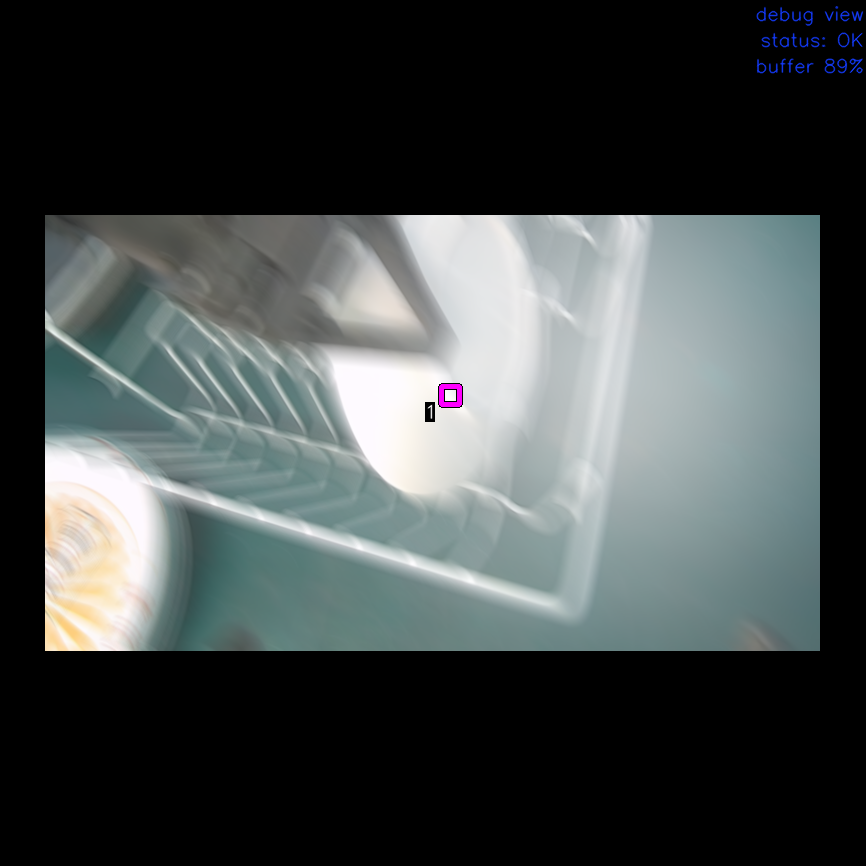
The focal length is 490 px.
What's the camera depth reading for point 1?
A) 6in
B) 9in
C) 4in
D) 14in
B
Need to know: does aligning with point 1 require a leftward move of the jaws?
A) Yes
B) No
A
